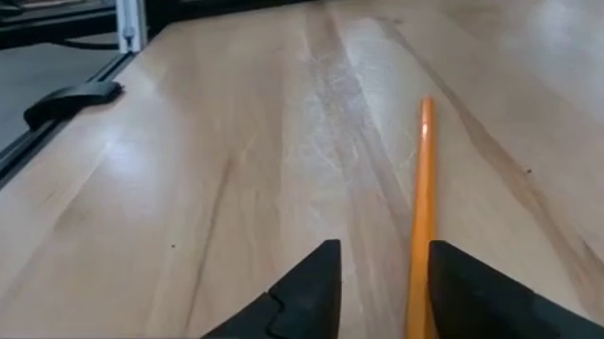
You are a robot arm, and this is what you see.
(1) Tell me the sideways offset of the pencil at pixel 422,209 relative to the end effector. Use centimetres.
Solution: 1.5 to the right
(2) Report the distance the pencil at pixel 422,209 lies ahead of the fingertips along the gripper's heading. Use centimetres.
Solution: 2.9
